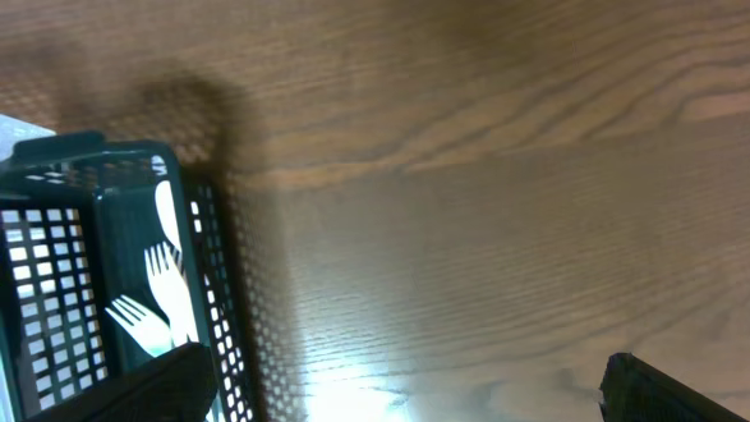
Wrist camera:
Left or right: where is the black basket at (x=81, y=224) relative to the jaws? left
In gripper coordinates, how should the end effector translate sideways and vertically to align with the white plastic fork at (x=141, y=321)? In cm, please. left 20.7, then down 12.8
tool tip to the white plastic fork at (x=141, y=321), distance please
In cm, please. 30.7
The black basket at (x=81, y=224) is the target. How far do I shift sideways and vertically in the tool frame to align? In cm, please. left 24.9, then down 5.6
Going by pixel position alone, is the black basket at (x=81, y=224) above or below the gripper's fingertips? above
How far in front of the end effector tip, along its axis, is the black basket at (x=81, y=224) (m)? 0.213
